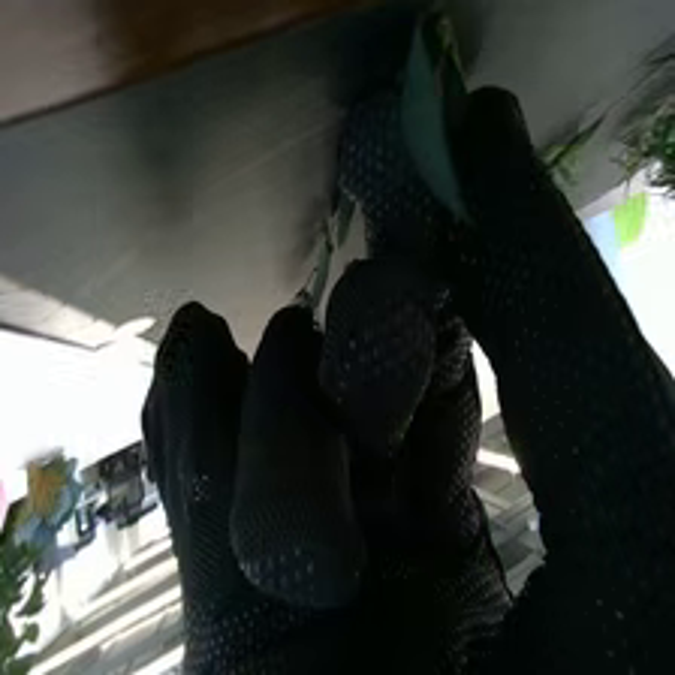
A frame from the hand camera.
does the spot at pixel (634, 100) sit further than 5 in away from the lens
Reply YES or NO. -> YES
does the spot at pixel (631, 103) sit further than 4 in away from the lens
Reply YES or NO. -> YES
